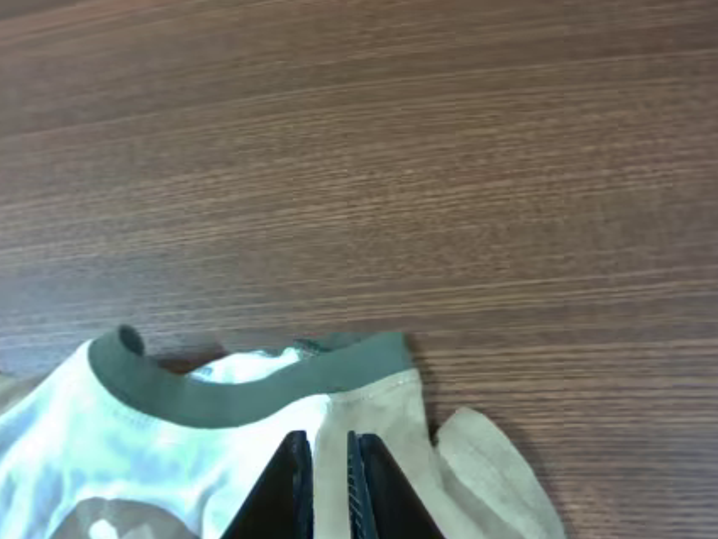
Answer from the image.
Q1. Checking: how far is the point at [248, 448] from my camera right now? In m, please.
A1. The camera is 0.194 m from the point at [248, 448].

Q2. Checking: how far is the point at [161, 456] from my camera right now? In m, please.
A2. The camera is 0.196 m from the point at [161, 456].

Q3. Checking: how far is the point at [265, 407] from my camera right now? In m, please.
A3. The camera is 0.197 m from the point at [265, 407].

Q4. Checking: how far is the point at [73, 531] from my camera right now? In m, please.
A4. The camera is 0.197 m from the point at [73, 531].

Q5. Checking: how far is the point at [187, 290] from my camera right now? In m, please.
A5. The camera is 0.235 m from the point at [187, 290].

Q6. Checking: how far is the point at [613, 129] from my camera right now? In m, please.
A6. The camera is 0.225 m from the point at [613, 129].

